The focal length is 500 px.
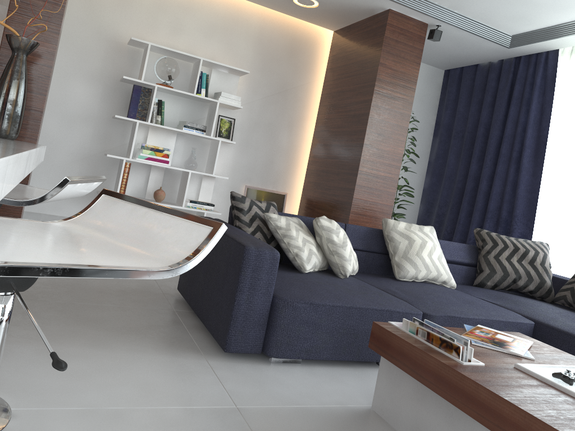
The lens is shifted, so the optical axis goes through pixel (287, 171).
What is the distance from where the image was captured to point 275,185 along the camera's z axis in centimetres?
544

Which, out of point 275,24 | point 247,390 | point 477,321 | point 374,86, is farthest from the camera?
point 275,24

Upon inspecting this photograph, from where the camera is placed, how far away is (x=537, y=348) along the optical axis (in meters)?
1.99

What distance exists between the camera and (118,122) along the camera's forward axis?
15.5ft

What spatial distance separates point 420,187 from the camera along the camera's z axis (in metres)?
6.10

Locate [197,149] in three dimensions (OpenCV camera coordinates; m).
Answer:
(-0.91, -0.22, 5.07)

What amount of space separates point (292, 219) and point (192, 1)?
9.79ft

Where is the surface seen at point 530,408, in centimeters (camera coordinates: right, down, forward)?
(64, 62, 130)

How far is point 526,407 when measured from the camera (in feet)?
4.28

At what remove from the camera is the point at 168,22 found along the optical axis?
4872mm

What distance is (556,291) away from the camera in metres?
3.70

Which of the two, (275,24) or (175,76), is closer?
(175,76)

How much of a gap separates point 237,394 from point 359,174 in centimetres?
292

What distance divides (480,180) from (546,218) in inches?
31.2

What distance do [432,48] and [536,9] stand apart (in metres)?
1.50

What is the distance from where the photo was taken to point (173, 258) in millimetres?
798

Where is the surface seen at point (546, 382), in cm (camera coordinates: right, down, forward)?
(81, 66, 155)

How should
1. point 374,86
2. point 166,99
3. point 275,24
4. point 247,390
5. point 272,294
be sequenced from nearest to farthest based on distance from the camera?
point 247,390 → point 272,294 → point 374,86 → point 166,99 → point 275,24

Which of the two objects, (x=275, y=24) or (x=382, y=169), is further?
(x=275, y=24)

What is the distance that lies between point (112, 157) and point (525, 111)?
13.4 feet

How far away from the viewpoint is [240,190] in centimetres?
528

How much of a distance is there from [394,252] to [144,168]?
8.83 feet
